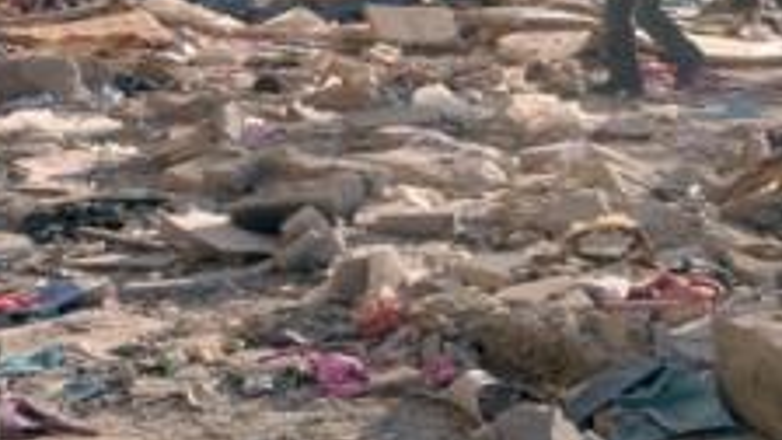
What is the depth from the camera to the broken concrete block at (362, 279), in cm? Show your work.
Opposite edges: (326, 288), (407, 263)
Real size across the line of sight ≈ 31.9 cm
Size in pixels = √((407 - 326)² + (288 - 263)²) = 85 px
Focal length ≈ 1610 px
Distance = focal length × real size / size in pixels = 1610 × 31.9 / 85 = 604.2 cm
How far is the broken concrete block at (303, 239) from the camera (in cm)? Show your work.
Opposite edges: (276, 242), (344, 241)
Real size across the line of sight ≈ 27.9 cm
Size in pixels = √((344 - 276)² + (242 - 241)²) = 68 px
Distance = focal length × real size / size in pixels = 1610 × 27.9 / 68 = 660.6 cm
